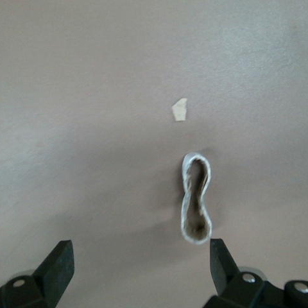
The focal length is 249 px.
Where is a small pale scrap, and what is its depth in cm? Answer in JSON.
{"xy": [179, 109], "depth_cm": 19.5}
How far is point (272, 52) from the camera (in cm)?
18.4
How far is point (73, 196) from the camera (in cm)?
21.5
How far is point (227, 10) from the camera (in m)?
0.181
